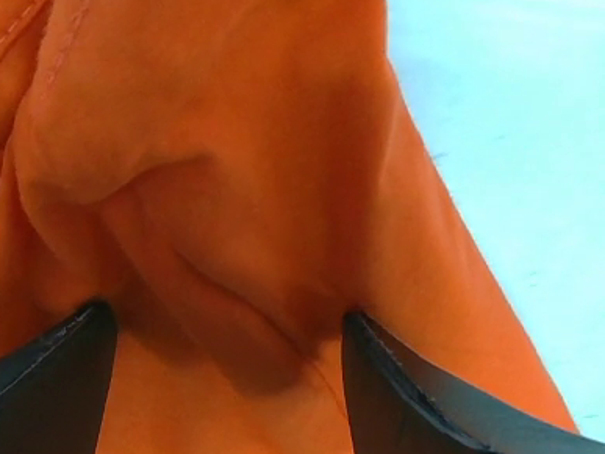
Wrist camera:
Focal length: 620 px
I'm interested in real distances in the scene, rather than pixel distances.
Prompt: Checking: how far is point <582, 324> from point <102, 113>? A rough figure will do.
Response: 0.16 metres

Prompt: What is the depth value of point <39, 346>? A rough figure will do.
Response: 0.11 metres

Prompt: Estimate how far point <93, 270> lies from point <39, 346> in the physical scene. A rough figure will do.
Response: 0.03 metres

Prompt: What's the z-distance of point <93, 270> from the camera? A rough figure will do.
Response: 0.13 metres

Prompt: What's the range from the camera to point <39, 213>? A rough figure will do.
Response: 0.12 metres

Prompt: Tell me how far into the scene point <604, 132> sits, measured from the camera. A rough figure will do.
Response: 0.17 metres

